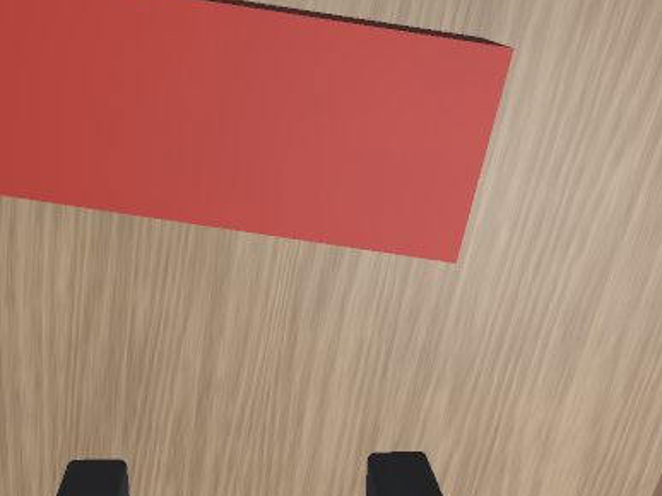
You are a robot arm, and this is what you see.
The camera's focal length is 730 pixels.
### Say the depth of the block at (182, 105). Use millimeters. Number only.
170

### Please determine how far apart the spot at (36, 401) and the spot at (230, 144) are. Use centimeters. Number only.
11.7

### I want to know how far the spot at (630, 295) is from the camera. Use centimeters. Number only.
22.9

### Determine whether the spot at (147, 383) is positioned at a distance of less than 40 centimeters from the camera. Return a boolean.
True

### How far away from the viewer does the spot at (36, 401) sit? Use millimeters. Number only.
228

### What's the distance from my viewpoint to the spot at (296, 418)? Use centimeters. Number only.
23.7

